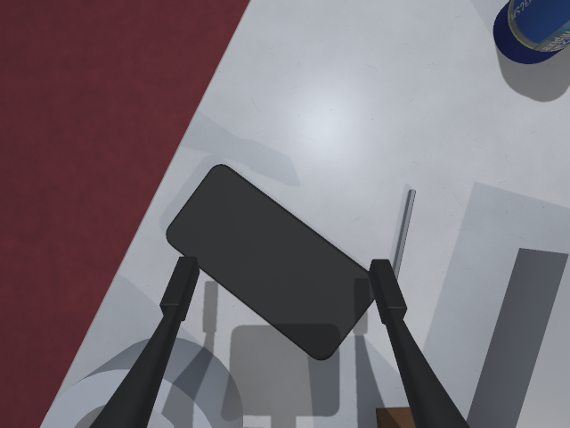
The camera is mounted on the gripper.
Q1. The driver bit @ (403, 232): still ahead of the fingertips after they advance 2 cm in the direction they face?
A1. Yes

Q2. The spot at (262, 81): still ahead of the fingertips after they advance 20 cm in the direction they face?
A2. No

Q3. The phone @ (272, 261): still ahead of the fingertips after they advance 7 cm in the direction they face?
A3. No

